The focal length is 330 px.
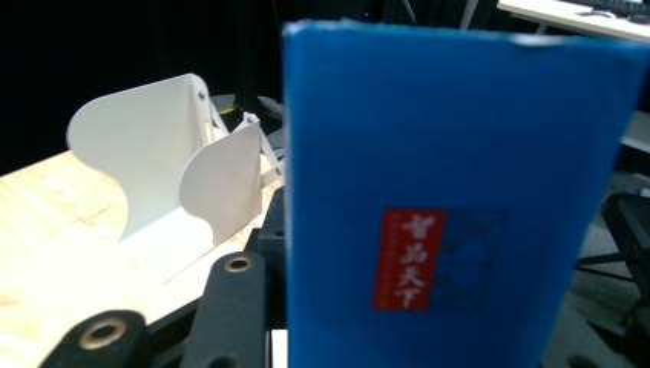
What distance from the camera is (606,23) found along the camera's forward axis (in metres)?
1.036

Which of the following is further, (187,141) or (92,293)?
(187,141)

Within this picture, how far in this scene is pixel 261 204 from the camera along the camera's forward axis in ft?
1.347

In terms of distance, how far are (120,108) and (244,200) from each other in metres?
0.153

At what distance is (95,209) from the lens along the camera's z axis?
428 millimetres

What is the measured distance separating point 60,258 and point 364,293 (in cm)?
44.2

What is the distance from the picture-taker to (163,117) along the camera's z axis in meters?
0.363

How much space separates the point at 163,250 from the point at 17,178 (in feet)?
0.852

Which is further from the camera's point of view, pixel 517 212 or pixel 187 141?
pixel 187 141

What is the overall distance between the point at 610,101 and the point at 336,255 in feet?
0.139

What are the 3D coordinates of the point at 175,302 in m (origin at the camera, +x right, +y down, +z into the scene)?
(-0.154, 0.123, 0.344)

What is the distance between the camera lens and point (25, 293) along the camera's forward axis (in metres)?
0.339

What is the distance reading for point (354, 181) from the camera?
48 mm

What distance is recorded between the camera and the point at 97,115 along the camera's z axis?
31.0cm

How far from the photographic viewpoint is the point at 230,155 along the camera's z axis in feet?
1.058

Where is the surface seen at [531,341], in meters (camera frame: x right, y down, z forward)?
(0.036, 0.027, 0.058)

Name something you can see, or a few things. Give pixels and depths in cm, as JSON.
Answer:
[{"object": "blue rectangular book", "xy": [453, 200], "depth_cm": 4.9}]

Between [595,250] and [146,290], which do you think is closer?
[146,290]
